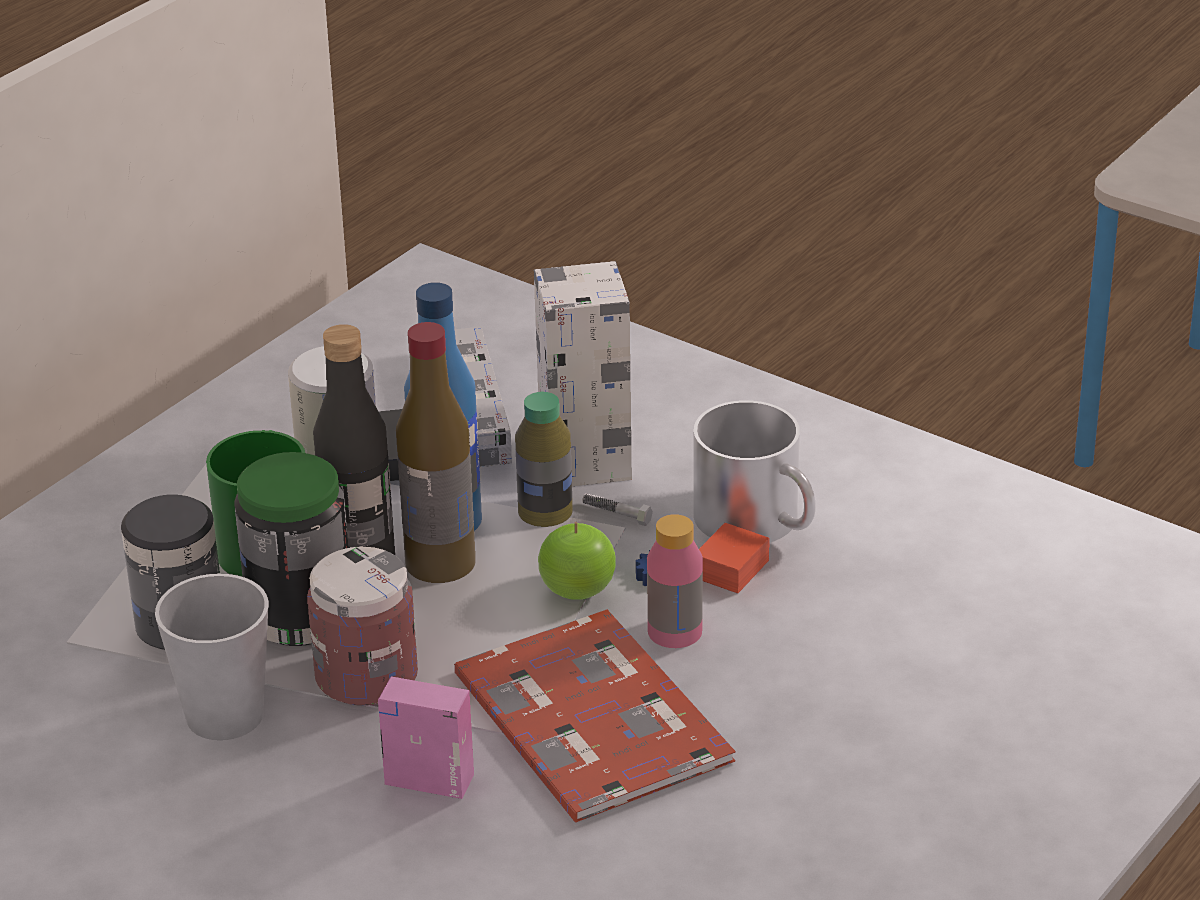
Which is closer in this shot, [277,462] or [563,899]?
[563,899]

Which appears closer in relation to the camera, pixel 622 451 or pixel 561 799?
pixel 561 799

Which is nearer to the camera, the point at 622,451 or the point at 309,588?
the point at 309,588

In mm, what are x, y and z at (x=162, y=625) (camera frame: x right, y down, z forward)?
(-335, 134, 2140)

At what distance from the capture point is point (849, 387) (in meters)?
4.222

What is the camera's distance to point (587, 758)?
2149 mm

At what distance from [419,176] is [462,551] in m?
2.509

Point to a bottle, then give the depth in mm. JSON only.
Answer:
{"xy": [355, 442], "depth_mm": 2272}

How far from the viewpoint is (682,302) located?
174.45 inches

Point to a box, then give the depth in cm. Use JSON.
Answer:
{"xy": [426, 737], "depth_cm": 210.5}

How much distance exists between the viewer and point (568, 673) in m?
2.235

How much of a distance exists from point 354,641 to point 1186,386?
231.1cm

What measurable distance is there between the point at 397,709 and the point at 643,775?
0.196 m

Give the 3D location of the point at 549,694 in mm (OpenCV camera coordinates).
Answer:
(-40, 194, 2213)

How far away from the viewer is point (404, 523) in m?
2.338

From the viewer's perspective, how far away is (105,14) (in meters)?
5.327

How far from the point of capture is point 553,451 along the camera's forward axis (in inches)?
93.42

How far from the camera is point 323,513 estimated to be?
87.59 inches

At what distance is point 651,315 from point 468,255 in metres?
0.354
